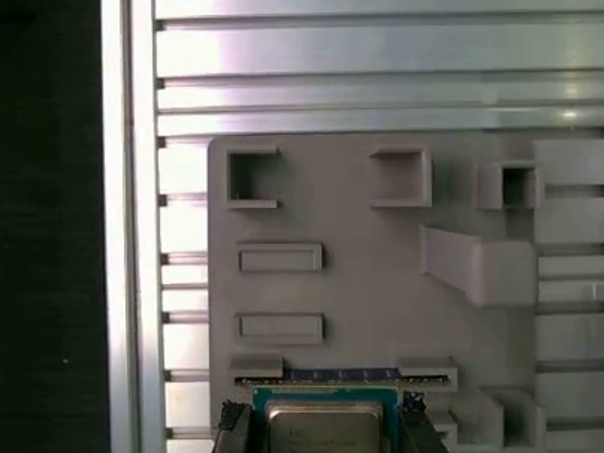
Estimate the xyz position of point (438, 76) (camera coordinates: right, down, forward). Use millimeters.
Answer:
(93, -102, 399)

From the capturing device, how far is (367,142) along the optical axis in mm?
393

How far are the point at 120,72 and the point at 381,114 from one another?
18.0 cm

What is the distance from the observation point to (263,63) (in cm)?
39.7

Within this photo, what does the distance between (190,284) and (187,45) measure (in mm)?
163

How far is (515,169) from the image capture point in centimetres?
36.5

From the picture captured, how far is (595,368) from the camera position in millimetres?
412

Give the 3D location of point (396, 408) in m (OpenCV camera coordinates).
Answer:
(0.024, 0.046, 0.151)

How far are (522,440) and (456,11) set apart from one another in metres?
0.282

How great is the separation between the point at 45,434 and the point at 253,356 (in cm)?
104.9

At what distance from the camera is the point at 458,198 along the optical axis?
39.6 cm

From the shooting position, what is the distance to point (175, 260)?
1.332 feet

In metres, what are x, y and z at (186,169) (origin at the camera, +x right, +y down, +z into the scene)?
(-0.079, -0.039, 0.401)

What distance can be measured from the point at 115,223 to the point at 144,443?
0.500 feet

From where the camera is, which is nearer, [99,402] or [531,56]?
[531,56]

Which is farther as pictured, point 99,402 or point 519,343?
point 99,402

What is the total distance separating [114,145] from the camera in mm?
396

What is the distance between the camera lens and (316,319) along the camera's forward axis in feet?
1.275

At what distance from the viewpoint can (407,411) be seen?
0.147 meters

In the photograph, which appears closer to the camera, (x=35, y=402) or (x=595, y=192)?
(x=595, y=192)

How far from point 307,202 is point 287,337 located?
0.089m
